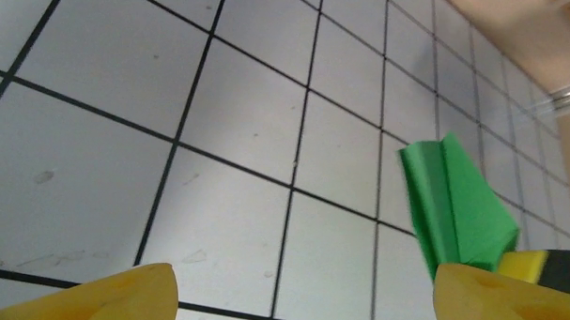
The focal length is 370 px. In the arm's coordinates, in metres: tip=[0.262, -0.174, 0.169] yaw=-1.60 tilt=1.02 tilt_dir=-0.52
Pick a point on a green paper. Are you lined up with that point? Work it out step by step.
Green paper: pixel (462, 223)
Where the gripper would land, going straight down: (131, 290)
Error right in the picture ≈ 0.193 m
Error up in the picture ≈ 0.045 m
Picture right, in the arm's axes = (cos(yaw), sin(yaw)) = (cos(-1.60), sin(-1.60)) = (-0.029, -1.000)
Picture up, in the arm's axes = (-sin(yaw), cos(yaw)) = (1.000, -0.029)
Move = error right × picture right + error up × picture up = 0.193 × (-0.029, -1.000) + 0.045 × (1.000, -0.029) = (0.039, -0.194) m
Goal = tip + move = (0.262, -0.174) + (0.039, -0.194) = (0.301, -0.368) m
Length of the move = √(0.039² + (-0.194)²) = 0.198 m
Lined up (within 0.02 m)? 0.198 ≥ 0.02, so no
